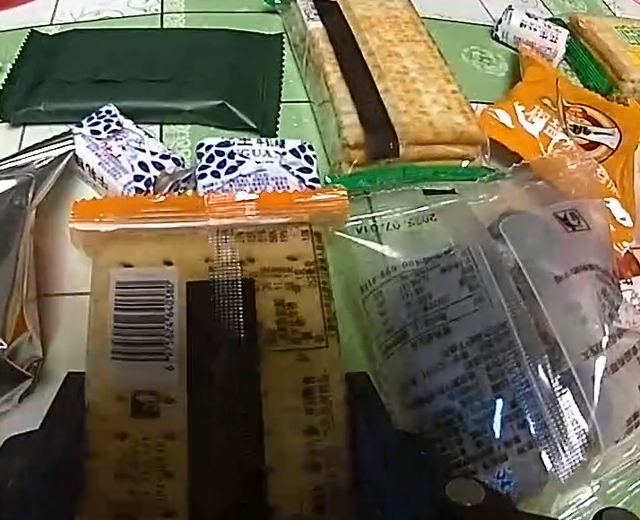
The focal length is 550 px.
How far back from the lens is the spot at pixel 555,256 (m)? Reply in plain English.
In camera coordinates, the spot at pixel 555,256 has a depth of 0.114 meters.
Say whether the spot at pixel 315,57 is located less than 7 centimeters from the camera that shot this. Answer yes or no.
No.
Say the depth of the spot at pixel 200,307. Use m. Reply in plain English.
The spot at pixel 200,307 has a depth from the camera of 0.114 meters.
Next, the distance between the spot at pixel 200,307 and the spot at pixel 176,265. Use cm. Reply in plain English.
The distance of the spot at pixel 200,307 from the spot at pixel 176,265 is about 1.2 centimeters.
